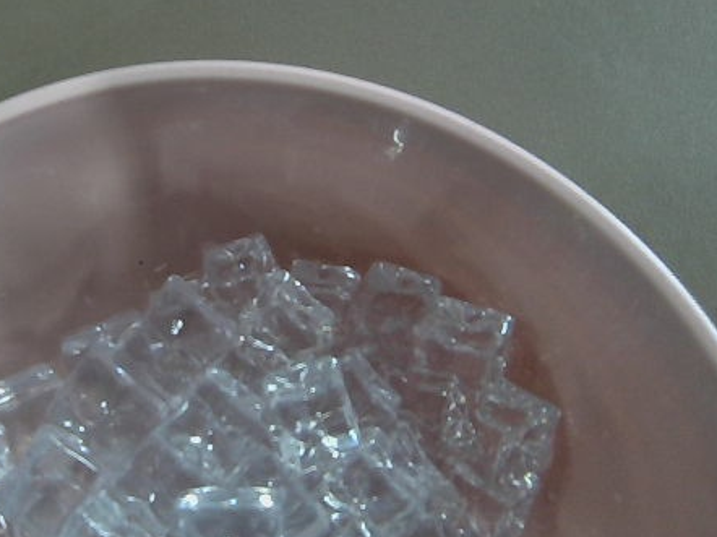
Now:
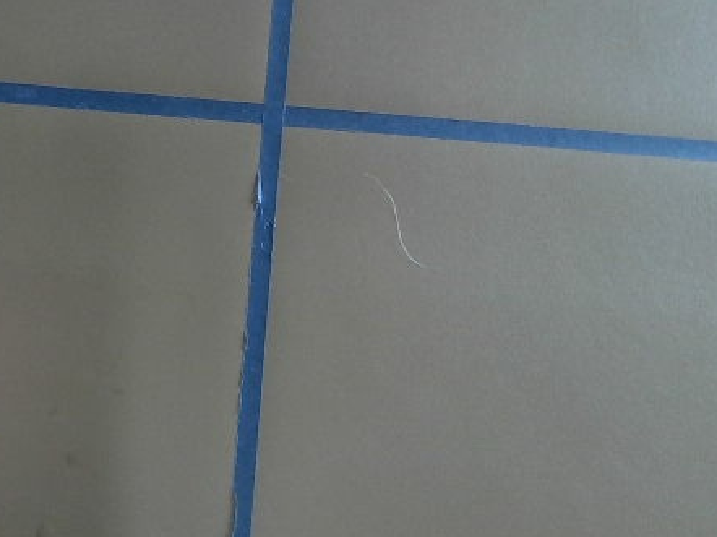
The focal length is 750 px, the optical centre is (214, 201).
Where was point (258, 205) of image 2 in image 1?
out of view
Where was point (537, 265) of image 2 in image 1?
out of view
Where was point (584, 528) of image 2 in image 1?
out of view
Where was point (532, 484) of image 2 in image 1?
out of view
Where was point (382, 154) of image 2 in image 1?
out of view
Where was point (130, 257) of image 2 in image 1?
out of view
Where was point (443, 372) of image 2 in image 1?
out of view
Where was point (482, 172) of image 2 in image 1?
out of view
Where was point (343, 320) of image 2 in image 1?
out of view
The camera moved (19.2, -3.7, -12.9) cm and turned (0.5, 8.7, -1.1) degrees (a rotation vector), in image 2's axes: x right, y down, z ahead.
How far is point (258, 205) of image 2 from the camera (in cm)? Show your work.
In image 1: out of view, so can't triangulate
Depth: about 36.5 cm
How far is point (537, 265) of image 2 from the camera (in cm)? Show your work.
In image 1: out of view, so can't triangulate
Depth: about 36.8 cm
